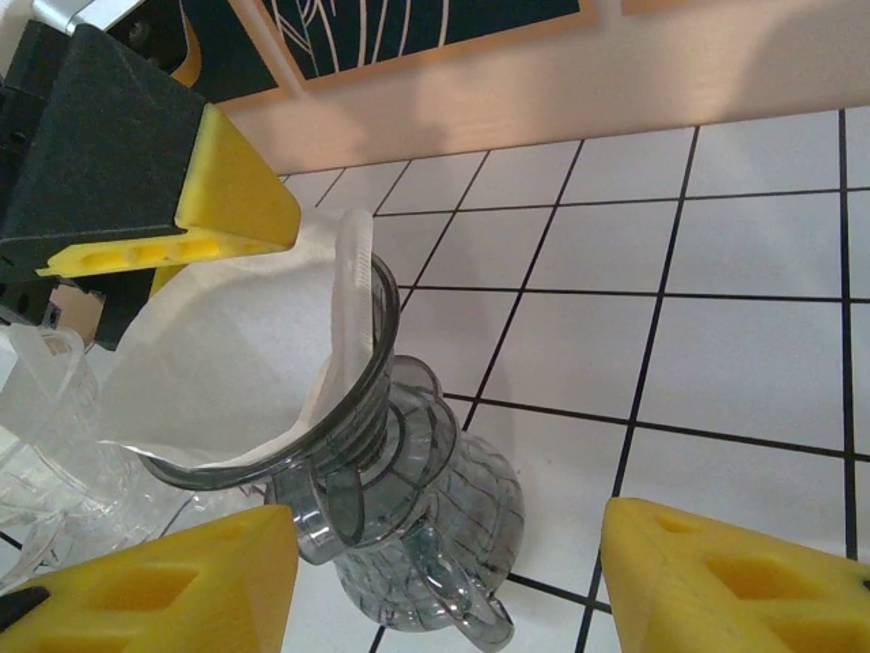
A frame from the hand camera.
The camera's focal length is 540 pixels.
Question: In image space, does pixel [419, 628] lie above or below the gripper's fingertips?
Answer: Pixel [419, 628] appears below the gripper's fingertips in the picture.

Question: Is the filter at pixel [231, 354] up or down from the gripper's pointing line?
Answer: In the gripper frame, the vertical direction toward the filter at pixel [231, 354] is down.

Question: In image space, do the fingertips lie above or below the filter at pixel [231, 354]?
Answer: In the shot, the fingertips are below the filter at pixel [231, 354].

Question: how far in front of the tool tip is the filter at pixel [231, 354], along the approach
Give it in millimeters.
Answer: In the pointing direction, the distance still to close between the jaws and the filter at pixel [231, 354] is 114 millimetres.

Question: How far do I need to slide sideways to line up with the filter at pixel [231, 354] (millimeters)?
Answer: Measured sideways from the fingers, the position of the filter at pixel [231, 354] is 81 millimetres to the left.

